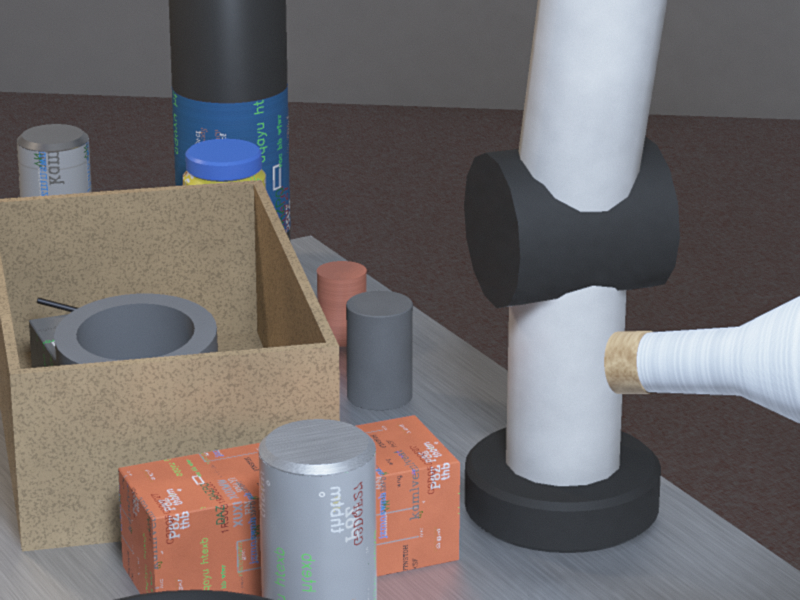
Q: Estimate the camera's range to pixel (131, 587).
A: 147 cm
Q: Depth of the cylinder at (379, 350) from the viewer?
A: 168 cm
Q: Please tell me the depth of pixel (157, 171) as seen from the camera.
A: 434 cm
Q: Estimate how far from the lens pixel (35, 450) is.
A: 149 cm
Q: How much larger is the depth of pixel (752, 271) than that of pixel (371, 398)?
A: 222 cm
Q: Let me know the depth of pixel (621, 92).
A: 140 cm
